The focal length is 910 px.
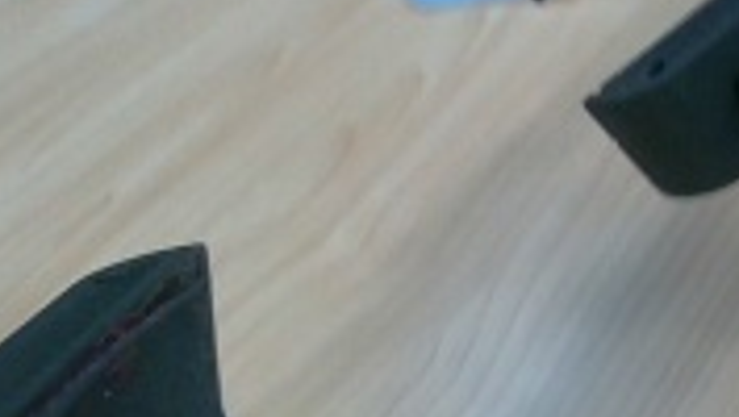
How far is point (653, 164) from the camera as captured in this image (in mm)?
130

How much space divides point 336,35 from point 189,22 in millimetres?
75

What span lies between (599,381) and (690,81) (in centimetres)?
15.9

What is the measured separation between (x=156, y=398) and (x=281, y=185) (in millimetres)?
268

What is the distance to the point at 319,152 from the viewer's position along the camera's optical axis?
1.190 feet

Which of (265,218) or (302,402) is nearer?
(302,402)

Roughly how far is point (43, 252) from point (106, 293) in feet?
0.920

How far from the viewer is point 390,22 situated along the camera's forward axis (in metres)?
0.417

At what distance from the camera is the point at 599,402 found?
25.7cm

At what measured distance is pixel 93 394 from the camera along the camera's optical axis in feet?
0.256

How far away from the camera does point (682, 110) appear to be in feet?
0.403

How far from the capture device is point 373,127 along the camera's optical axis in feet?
1.204

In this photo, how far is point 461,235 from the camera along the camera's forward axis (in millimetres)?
316

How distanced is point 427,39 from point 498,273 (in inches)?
5.49

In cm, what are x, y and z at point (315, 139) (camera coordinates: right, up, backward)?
(-2.0, 2.7, -36.9)

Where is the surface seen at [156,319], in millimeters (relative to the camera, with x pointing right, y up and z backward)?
(-19, -11, -88)

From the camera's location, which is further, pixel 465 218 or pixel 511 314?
pixel 465 218

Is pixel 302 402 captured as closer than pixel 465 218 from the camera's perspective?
Yes

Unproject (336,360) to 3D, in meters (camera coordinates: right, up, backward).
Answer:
(-0.010, -0.048, -0.289)

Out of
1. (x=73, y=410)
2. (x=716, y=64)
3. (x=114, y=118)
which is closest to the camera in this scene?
(x=73, y=410)

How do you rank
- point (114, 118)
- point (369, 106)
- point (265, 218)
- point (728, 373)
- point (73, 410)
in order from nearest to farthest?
point (73, 410) < point (728, 373) < point (265, 218) < point (369, 106) < point (114, 118)

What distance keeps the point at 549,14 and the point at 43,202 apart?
221 mm

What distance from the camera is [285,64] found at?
409 mm
